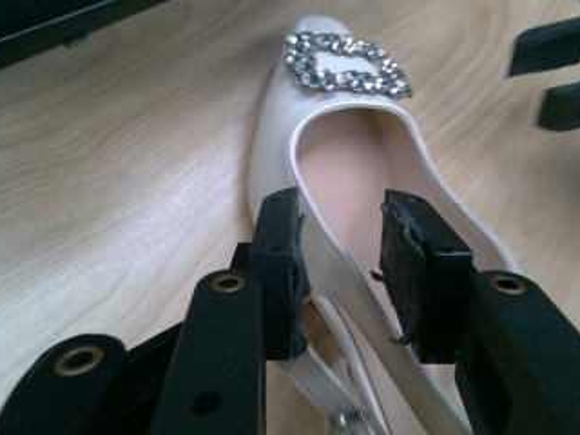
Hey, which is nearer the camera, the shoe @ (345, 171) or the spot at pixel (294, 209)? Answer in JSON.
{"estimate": "spot at pixel (294, 209)"}
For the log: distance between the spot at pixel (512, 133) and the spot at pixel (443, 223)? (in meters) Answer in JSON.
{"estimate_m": 0.231}
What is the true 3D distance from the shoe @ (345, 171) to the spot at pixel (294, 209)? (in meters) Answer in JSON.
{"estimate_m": 0.106}
